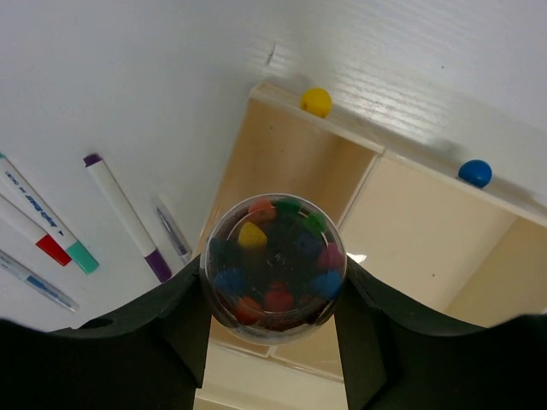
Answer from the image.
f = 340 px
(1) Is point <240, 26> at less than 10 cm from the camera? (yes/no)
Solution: no
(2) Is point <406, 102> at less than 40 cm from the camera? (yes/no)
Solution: yes
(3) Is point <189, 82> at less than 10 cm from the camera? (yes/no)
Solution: no
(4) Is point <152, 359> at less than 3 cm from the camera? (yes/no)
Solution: no
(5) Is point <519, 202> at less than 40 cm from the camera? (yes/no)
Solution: yes
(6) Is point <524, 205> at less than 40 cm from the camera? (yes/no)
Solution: yes
